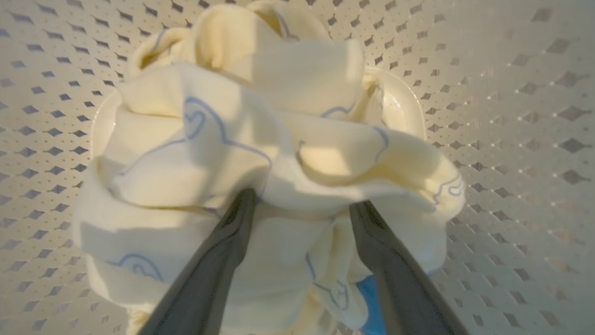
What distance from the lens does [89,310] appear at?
0.168m

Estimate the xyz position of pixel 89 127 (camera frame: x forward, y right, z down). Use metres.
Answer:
(0.171, -0.147, -0.028)

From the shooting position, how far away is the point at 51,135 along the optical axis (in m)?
0.154

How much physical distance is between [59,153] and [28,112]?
0.110 ft

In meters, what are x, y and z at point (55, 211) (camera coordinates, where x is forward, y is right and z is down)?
(0.165, -0.166, 0.030)

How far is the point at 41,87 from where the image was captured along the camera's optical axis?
13.2 centimetres

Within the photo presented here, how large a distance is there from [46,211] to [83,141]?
5.2 centimetres

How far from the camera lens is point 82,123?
0.165 meters

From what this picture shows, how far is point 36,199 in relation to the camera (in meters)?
0.153

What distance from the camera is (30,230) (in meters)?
0.150

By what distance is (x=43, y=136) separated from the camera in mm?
150

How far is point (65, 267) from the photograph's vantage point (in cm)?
16.6

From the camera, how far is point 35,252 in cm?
15.2

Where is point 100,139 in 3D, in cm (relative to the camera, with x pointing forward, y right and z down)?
(17.3, -14.0, -2.0)
